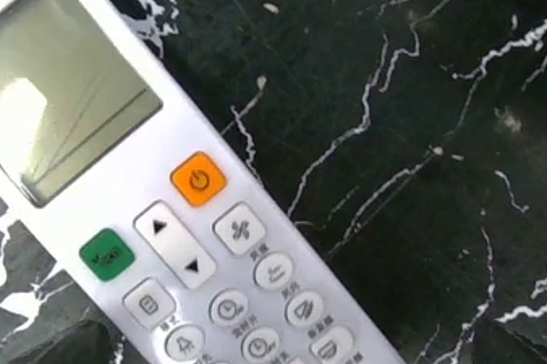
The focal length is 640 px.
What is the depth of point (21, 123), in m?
0.136
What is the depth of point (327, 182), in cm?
16.1
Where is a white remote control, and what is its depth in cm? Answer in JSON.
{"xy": [4, 41], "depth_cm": 13.3}
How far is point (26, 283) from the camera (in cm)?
16.2
